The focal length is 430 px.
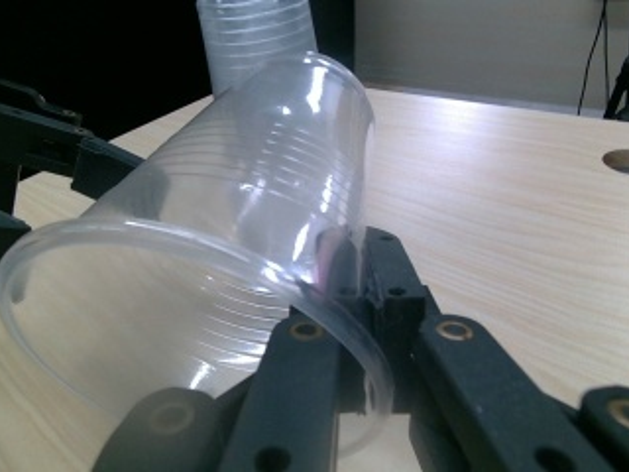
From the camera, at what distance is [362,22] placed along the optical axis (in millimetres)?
1693

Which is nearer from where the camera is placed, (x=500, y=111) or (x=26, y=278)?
(x=26, y=278)

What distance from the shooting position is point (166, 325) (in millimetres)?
139

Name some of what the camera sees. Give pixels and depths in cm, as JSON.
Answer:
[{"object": "cup", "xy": [225, 227], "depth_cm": 7.3}]

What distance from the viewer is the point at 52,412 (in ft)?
0.783

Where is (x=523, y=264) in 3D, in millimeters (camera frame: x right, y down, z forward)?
(140, 19, 284)

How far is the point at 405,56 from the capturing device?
1.634 metres

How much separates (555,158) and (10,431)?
45.1 cm

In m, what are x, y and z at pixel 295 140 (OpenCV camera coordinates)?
(-0.005, -0.023, 0.104)

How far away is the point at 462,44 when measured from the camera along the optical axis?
145.7 centimetres

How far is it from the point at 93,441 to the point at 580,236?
330mm

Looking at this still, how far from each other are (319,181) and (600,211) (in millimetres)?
311

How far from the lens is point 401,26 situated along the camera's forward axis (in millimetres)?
1586

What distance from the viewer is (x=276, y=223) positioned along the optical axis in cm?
7.7

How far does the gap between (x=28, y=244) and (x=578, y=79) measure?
5.031 feet

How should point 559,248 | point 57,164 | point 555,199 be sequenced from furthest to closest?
1. point 555,199
2. point 559,248
3. point 57,164

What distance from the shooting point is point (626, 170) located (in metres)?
0.358

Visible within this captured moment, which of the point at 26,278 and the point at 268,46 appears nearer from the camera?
the point at 26,278
